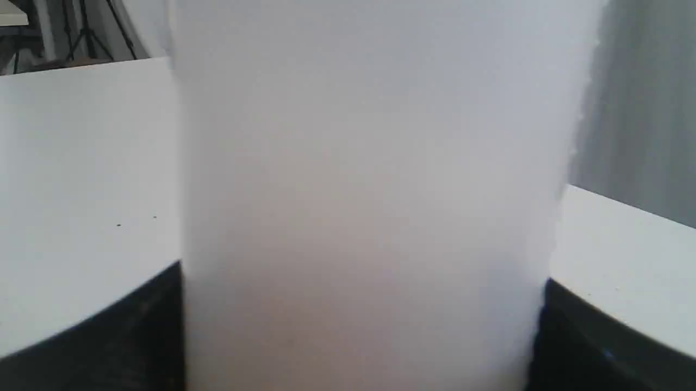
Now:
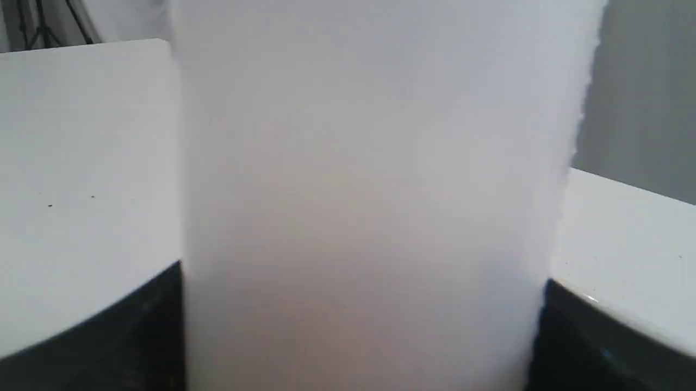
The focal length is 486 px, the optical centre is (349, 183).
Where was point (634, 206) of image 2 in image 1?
[658, 240]
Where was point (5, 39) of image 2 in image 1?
[51, 41]
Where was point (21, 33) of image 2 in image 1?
[66, 35]
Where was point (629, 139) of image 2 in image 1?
[660, 160]
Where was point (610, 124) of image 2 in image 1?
[642, 145]
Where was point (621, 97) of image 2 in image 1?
[653, 118]
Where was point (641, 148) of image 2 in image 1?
[672, 170]
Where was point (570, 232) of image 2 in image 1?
[592, 267]
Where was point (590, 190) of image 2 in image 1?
[615, 222]
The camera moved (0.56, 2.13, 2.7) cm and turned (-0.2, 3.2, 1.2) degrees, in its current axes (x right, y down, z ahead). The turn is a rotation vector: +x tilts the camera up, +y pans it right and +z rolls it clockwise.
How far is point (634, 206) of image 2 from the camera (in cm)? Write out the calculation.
Match in image 1: (658, 240)
Lens distortion: small
Without the rotation = (658, 240) rotated by (0.2, -3.2, -1.2) degrees = (622, 230)
Shift in y = 230 − 206 = 24 px
Pixels from centre = 230 − 183 = 47 px
Depth = (focal length × move down − pixels from centre × move ahead) / shift = (486 × 2.13 − 47 × 2.7) / 24 = (1035.18 − 126.9) / 24 = 908.28 / 24 = 37.8 cm
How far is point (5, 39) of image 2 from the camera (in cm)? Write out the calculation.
Match in image 1: (51, 41)
Lens distortion: small
Without the rotation = (51, 41) rotated by (0.2, -3.2, -1.2) degrees = (9, 41)
Shift in x = 9 − 5 = 4 px, too small to triangulate
Depth ≈ 232.3 cm
